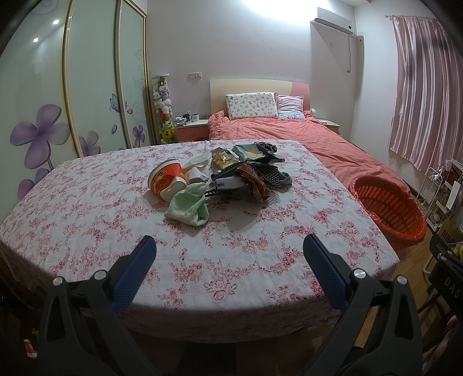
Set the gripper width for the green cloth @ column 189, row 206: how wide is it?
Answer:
About 69 mm.
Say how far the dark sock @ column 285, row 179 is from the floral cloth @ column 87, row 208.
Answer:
The distance is about 470 mm.
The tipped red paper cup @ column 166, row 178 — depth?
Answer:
Maybe 351 mm.
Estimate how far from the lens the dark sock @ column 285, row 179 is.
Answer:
Close to 379 mm.
